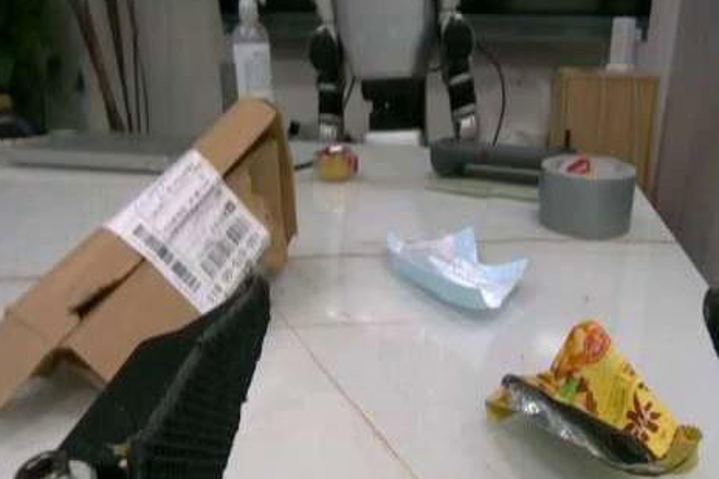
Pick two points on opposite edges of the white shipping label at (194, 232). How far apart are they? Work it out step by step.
Actual span ≈ 7.0 cm
Opposite edges: (158, 269), (233, 194)
Span in pixels = √((233 - 158)² + (269 - 194)²) = 106 px
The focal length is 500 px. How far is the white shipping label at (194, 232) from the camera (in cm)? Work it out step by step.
Distance = focal length × actual span / span in pixels = 500 × 7.0 / 106 = 33.0 cm
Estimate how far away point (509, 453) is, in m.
0.27
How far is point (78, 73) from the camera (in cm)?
276.7
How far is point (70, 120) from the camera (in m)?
2.85
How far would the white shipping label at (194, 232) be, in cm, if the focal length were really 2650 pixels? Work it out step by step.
Distance = focal length × actual span / span in pixels = 2650 × 7.0 / 106 = 175.0 cm
